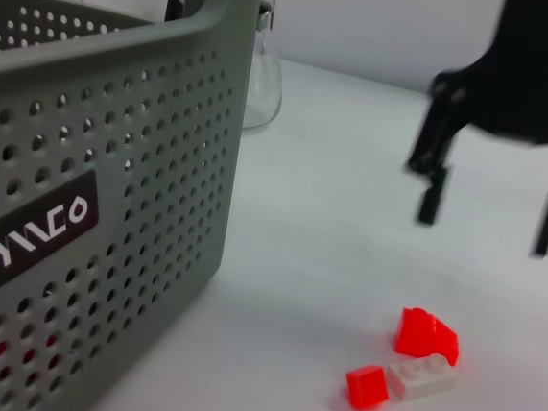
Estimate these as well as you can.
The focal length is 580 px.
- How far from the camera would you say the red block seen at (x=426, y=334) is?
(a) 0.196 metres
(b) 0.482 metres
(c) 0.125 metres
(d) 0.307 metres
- (d) 0.307 metres
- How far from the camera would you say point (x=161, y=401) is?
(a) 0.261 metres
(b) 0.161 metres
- (a) 0.261 metres
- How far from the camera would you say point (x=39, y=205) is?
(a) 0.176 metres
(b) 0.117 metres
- (a) 0.176 metres
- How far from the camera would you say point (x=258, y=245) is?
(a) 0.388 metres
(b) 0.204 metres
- (a) 0.388 metres
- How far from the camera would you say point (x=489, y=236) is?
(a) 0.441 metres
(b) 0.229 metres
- (a) 0.441 metres
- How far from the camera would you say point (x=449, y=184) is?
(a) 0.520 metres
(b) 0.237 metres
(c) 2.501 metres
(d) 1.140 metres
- (a) 0.520 metres
